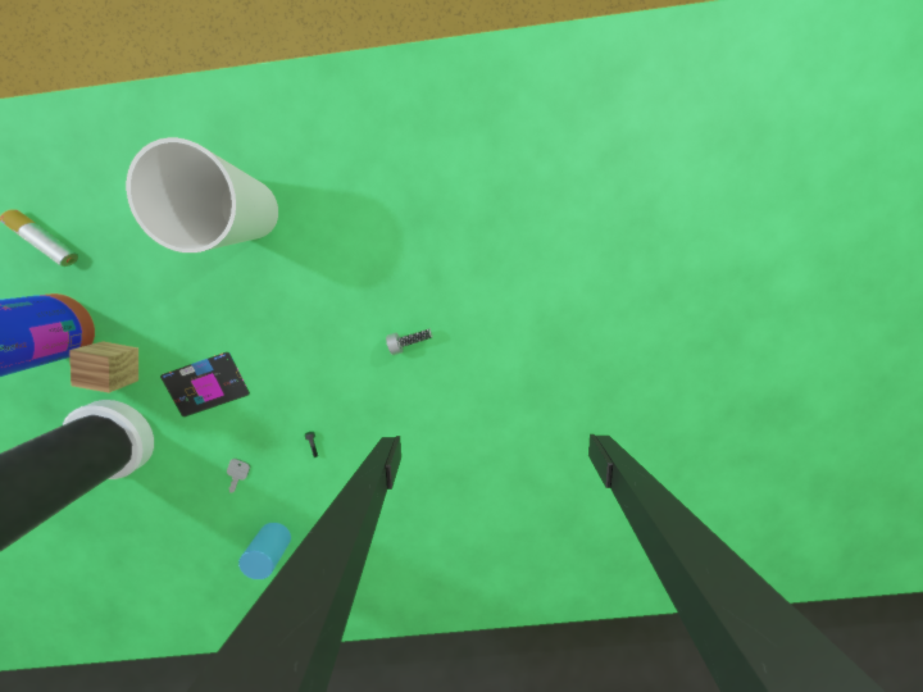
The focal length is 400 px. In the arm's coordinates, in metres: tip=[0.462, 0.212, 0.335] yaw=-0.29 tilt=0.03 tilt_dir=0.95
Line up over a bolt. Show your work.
Bolt: at (405, 340)
Where the gripper would land: (476, 324)
Error right in the picture ~ -0.074 m
Error up in the picture ~ -0.012 m
Picture right, in the arm's axes = (cos(yaw), sin(yaw)) = (cos(-0.29), sin(-0.29)) = (0.958, -0.286)
Picture up, in the arm's axes = (-sin(yaw), cos(yaw)) = (0.286, 0.958)
Move = error right * picture right + error up * picture up = -0.074 * (0.958, -0.286) + (-0.012) * (0.286, 0.958) = (-0.074, 0.010) m
Target = tip + move = (0.462, 0.212) + (-0.074, 0.010) = (0.388, 0.222) m
Length of the move = sqrt((-0.074)**2 + 0.010**2) = 0.075 m
Already lined up (within 0.02 m)? 0.075 >= 0.02, so no
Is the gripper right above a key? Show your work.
Key: at (237, 472)
Where the gripper would land: (476, 324)
Error right in the picture ~ -0.281 m
Error up in the picture ~ -0.170 m
Picture right, in the arm's axes = (cos(yaw), sin(yaw)) = (cos(-0.29), sin(-0.29)) = (0.958, -0.286)
Picture up, in the arm's axes = (-sin(yaw), cos(yaw)) = (0.286, 0.958)
Move = error right * picture right + error up * picture up = -0.281 * (0.958, -0.286) + (-0.170) * (0.286, 0.958) = (-0.318, -0.082) m
Target = tip + move = (0.462, 0.212) + (-0.318, -0.082) = (0.144, 0.130) m
Length of the move = sqrt((-0.318)**2 + (-0.082)**2) = 0.328 m
Lined up (within 0.02 m)? 0.328 >= 0.02, so no
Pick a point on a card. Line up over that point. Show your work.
Card: at (205, 385)
Where the gripper would land: (476, 324)
Error right in the picture ~ -0.302 m
Error up in the picture ~ -0.063 m
Picture right, in the arm's axes = (cos(yaw), sin(yaw)) = (cos(-0.29), sin(-0.29)) = (0.958, -0.286)
Picture up, in the arm's axes = (-sin(yaw), cos(yaw)) = (0.286, 0.958)
Move = error right * picture right + error up * picture up = -0.302 * (0.958, -0.286) + (-0.063) * (0.286, 0.958) = (-0.307, 0.026) m
Target = tip + move = (0.462, 0.212) + (-0.307, 0.026) = (0.155, 0.238) m
Length of the move = sqrt((-0.307)**2 + 0.026**2) = 0.308 m
Already lined up (within 0.02 m)? 0.308 >= 0.02, so no
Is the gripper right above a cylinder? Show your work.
Cylinder: at (264, 551)
Where the gripper would land: (476, 324)
Error right in the picture ~ -0.239 m
Error up in the picture ~ -0.245 m
Picture right, in the arm's axes = (cos(yaw), sin(yaw)) = (cos(-0.29), sin(-0.29)) = (0.958, -0.286)
Picture up, in the arm's axes = (-sin(yaw), cos(yaw)) = (0.286, 0.958)
Move = error right * picture right + error up * picture up = -0.239 * (0.958, -0.286) + (-0.245) * (0.286, 0.958) = (-0.299, -0.166) m
Target = tip + move = (0.462, 0.212) + (-0.299, -0.166) = (0.163, 0.046) m
Length of the move = sqrt((-0.299)**2 + (-0.166)**2) = 0.342 m
Lined up (within 0.02 m)? 0.342 >= 0.02, so no
